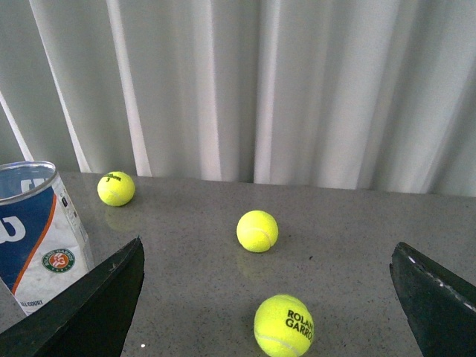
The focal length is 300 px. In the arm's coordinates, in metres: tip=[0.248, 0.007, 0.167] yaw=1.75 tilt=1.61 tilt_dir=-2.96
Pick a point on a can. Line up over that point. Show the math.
Can: pixel (36, 233)
Spot straight below the gripper: below the image
Error right in the image ≈ -0.190 m
Error up in the image ≈ 0.129 m
Image right, in the arm's axes = (cos(yaw), sin(yaw)) = (cos(1.75), sin(1.75)) = (-0.178, 0.984)
Image up, in the arm's axes = (-sin(yaw), cos(yaw)) = (-0.984, -0.178)
Move = error right · image right + error up · image up = -0.190 · (-0.178, 0.984) + 0.129 · (-0.984, -0.178) = (-0.093, -0.210) m
Target = tip + move = (0.248, 0.007) + (-0.093, -0.210) = (0.155, -0.203) m
Length of the move = √((-0.093)² + (-0.210)²) = 0.230 m
Lined up before the move (within 0.02 m)? 0.230 ≥ 0.02, so no
